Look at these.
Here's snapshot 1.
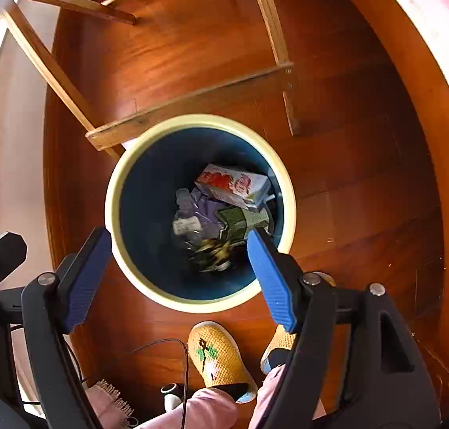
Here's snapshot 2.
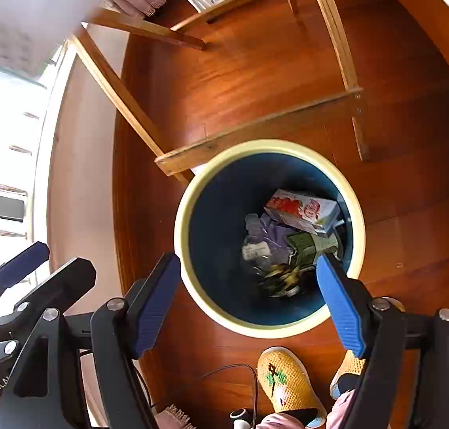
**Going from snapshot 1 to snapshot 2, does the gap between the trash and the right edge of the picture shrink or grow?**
shrink

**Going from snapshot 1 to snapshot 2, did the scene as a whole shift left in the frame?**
no

